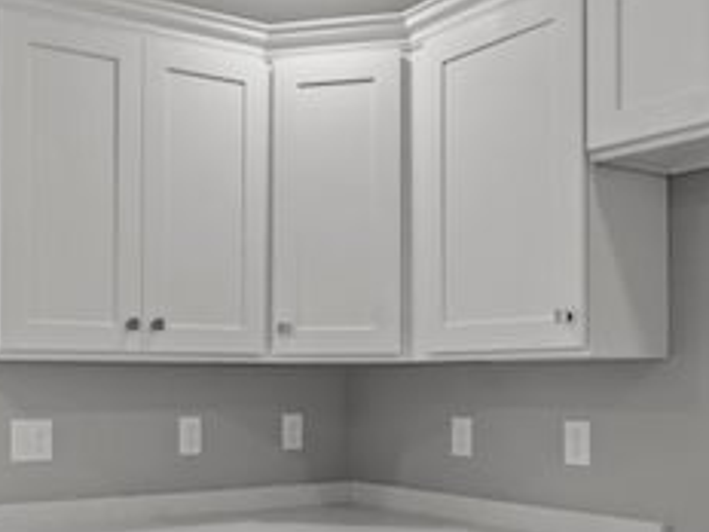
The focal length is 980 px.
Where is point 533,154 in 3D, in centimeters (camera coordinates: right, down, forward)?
(44, -28, 267)

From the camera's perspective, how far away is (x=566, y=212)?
2.58 meters

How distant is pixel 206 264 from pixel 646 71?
1241mm

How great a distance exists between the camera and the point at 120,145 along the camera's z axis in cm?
272

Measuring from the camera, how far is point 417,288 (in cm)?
295

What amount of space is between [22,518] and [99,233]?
2.91ft

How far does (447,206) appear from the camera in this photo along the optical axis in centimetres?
288

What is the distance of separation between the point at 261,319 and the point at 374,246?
40cm

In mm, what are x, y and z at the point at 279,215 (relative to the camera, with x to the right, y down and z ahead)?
(-240, -150, 3034)

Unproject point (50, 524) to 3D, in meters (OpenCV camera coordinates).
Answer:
(-0.91, 0.78, 2.80)

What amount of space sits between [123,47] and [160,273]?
64 cm

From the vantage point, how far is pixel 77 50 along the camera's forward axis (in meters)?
2.65

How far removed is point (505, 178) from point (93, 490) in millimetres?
1524

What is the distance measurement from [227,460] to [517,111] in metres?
1.46

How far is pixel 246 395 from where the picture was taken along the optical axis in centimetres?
336

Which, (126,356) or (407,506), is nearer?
(126,356)

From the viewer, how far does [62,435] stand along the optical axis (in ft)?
9.49

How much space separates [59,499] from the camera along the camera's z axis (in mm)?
2854

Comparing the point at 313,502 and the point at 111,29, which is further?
the point at 313,502

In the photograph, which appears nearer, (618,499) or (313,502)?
(618,499)

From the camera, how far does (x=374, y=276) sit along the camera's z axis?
2.98 meters
